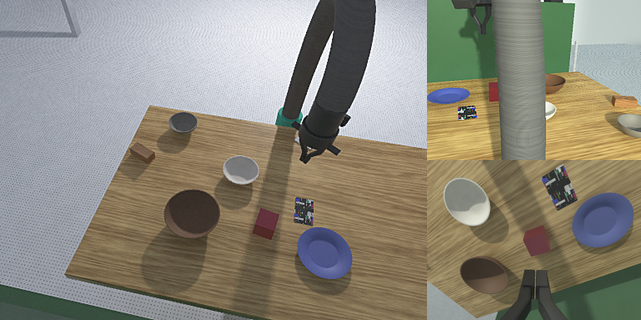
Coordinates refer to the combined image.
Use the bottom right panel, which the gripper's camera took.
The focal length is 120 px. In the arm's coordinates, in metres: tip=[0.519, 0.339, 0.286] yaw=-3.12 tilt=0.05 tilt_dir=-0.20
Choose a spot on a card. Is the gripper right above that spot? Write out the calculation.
Card: pixel (559, 187)
Spot straight below the gripper: (541, 208)
Offset right in the image: about 0.038 m
Offset up in the image: about 0.049 m
Image right, in the arm's axes = (cos(yaw), sin(yaw)) = (cos(-3.12), sin(-3.12)) = (-1.000, -0.022)
Image up, in the arm's axes = (-sin(yaw), cos(yaw)) = (0.022, -1.000)
Move = offset right * image right + offset up * image up = 0.038 * (-1.000, -0.022) + 0.049 * (0.022, -1.000) = (-0.037, -0.050) m
New position = tip + move = (0.519, 0.339) + (-0.037, -0.050) = (0.482, 0.289) m
Length of the move = sqrt((-0.037)^2 + (-0.050)^2) = 0.062 m
Lined up (within 0.02 m)? 0.062 >= 0.02, so no
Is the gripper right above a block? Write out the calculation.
Block: pixel (537, 241)
Spot straight below the gripper: (541, 208)
Offset right in the image: about -0.007 m
Offset up in the image: about -0.067 m
Image right, in the arm's axes = (cos(yaw), sin(yaw)) = (cos(-3.12), sin(-3.12)) = (-1.000, -0.022)
Image up, in the arm's axes = (-sin(yaw), cos(yaw)) = (0.022, -1.000)
Move = offset right * image right + offset up * image up = -0.007 * (-1.000, -0.022) + (-0.067) * (0.022, -1.000) = (0.006, 0.067) m
New position = tip + move = (0.519, 0.339) + (0.006, 0.067) = (0.525, 0.406) m
Length of the move = sqrt(0.006^2 + 0.067^2) = 0.067 m
Lined up (within 0.02 m)? 0.067 >= 0.02, so no
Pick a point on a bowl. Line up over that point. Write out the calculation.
Bowl: pixel (467, 201)
Spot straight below the gripper: (541, 208)
Offset right in the image: about -0.192 m
Offset up in the image: about 0.012 m
Image right, in the arm's axes = (cos(yaw), sin(yaw)) = (cos(-3.12), sin(-3.12)) = (-1.000, -0.022)
Image up, in the arm's axes = (-sin(yaw), cos(yaw)) = (0.022, -1.000)
Move = offset right * image right + offset up * image up = -0.192 * (-1.000, -0.022) + 0.012 * (0.022, -1.000) = (0.192, -0.008) m
New position = tip + move = (0.519, 0.339) + (0.192, -0.008) = (0.711, 0.331) m
Length of the move = sqrt(0.192^2 + (-0.008)^2) = 0.192 m
Lined up before the move (within 0.02 m)? 0.192 >= 0.02, so no
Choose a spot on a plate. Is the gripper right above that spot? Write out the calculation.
Plate: pixel (603, 220)
Spot straight below the gripper: (541, 208)
Offset right in the image: about 0.154 m
Offset up in the image: about -0.023 m
Image right, in the arm's axes = (cos(yaw), sin(yaw)) = (cos(-3.12), sin(-3.12)) = (-1.000, -0.022)
Image up, in the arm's axes = (-sin(yaw), cos(yaw)) = (0.022, -1.000)
Move = offset right * image right + offset up * image up = 0.154 * (-1.000, -0.022) + (-0.023) * (0.022, -1.000) = (-0.155, 0.020) m
New position = tip + move = (0.519, 0.339) + (-0.155, 0.020) = (0.364, 0.359) m
Length of the move = sqrt((-0.155)^2 + 0.020^2) = 0.156 m
Lined up (within 0.02 m)? 0.156 >= 0.02, so no
